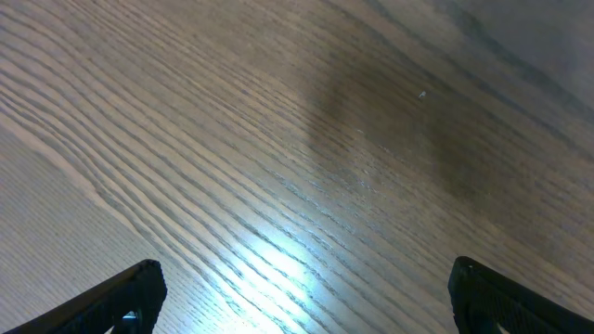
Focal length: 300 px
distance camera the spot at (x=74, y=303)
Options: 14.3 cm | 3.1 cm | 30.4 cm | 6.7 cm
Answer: 6.7 cm
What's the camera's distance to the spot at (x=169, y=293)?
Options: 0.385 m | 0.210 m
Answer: 0.210 m
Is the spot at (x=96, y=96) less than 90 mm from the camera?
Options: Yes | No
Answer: No
